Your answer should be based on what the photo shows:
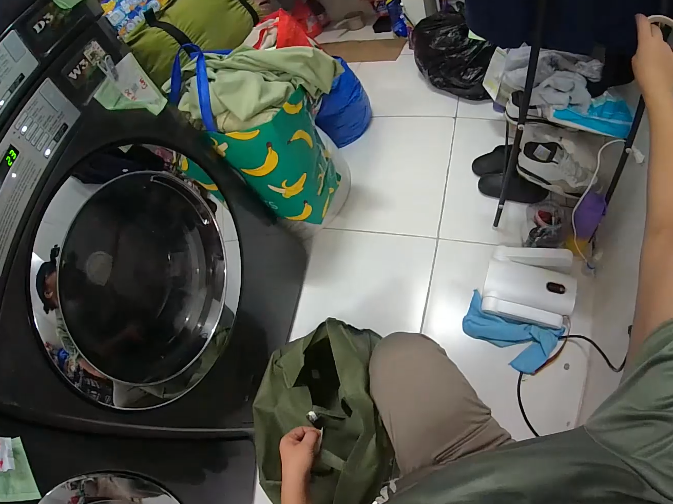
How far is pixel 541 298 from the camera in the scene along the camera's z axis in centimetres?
69.9

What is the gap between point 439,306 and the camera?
88.8cm

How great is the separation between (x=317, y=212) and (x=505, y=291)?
0.564 meters

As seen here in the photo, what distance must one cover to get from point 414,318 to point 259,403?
0.504m

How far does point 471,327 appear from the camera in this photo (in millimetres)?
775

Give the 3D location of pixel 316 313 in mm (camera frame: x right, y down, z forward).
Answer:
(-64, 193, 988)

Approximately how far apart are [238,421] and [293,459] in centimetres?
59.6

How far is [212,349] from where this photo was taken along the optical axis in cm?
76.9

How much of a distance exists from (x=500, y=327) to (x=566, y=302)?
0.201 meters

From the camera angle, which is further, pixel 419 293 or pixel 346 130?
pixel 346 130

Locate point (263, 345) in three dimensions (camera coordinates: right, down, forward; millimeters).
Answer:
(-257, 312, 1026)

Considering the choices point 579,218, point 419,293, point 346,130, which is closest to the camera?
point 579,218

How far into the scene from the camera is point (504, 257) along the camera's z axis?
805 millimetres

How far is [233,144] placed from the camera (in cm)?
65.6

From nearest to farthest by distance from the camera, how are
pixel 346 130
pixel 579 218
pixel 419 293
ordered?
pixel 579 218
pixel 419 293
pixel 346 130

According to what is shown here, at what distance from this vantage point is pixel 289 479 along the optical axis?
399 mm

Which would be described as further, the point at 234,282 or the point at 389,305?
the point at 389,305

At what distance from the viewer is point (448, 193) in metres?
1.022

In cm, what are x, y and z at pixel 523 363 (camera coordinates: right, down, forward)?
(48.8, 29.9, 69.5)

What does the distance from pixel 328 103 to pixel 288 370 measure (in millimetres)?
940

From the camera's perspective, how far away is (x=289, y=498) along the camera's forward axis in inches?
14.76

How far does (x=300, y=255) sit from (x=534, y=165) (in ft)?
2.571

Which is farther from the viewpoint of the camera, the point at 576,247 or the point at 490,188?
the point at 490,188
